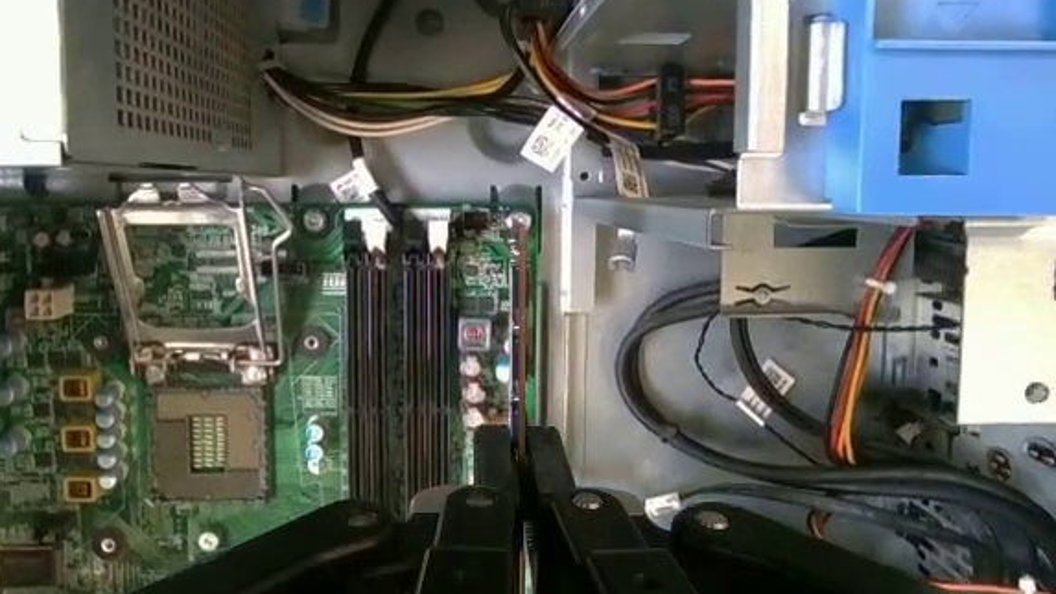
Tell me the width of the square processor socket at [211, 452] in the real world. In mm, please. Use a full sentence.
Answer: From the image, the width of the square processor socket at [211, 452] is estimated at 40 mm.
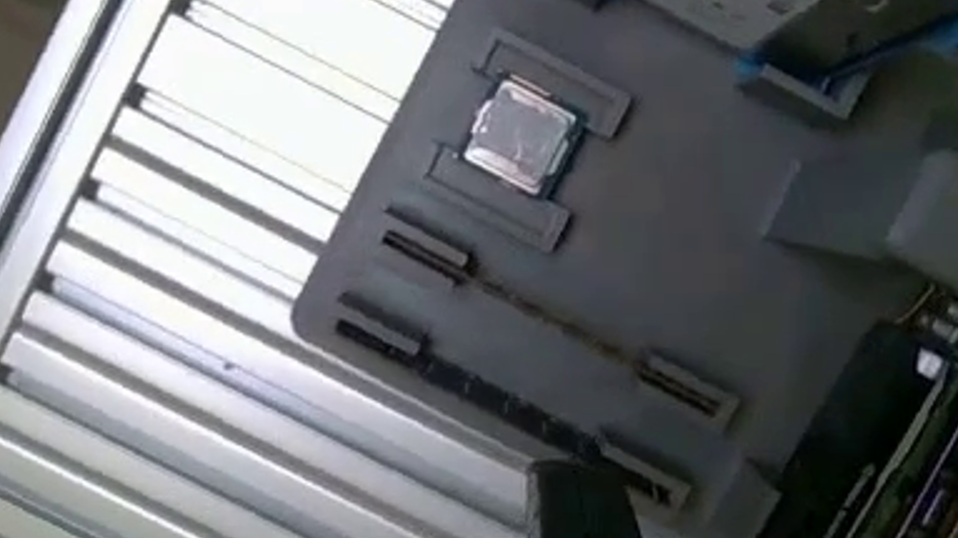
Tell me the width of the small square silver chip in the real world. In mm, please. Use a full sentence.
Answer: From the image, the width of the small square silver chip is estimated at 36 mm.
